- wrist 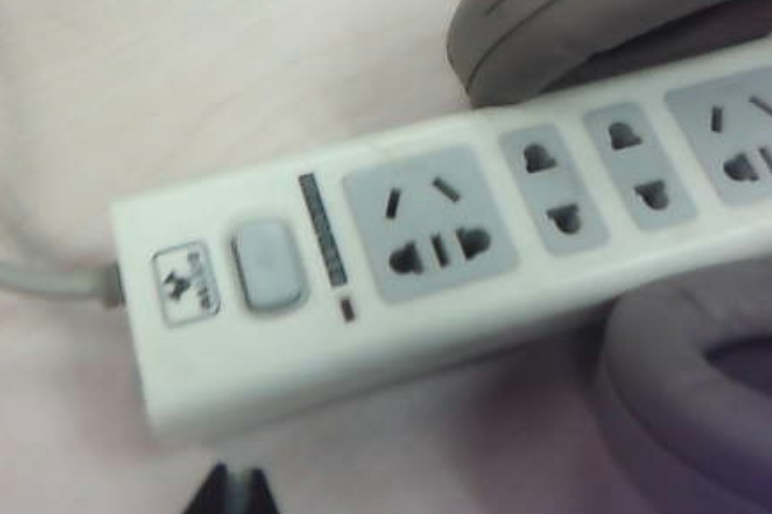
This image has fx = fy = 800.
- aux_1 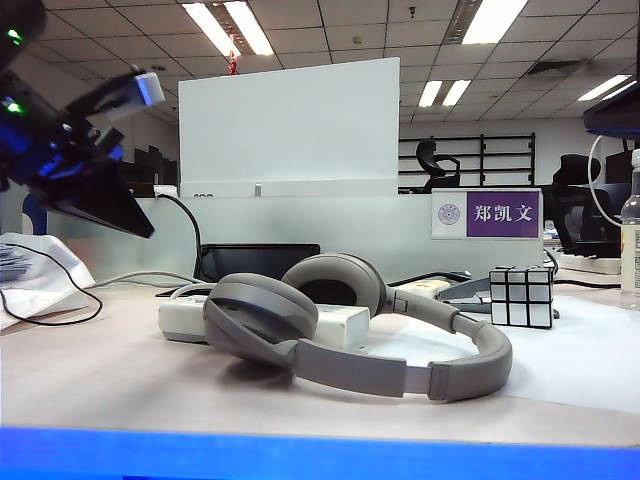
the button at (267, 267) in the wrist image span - 2.2 centimetres
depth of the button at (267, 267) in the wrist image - 18.0 centimetres
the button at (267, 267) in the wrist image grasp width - 1.5 centimetres
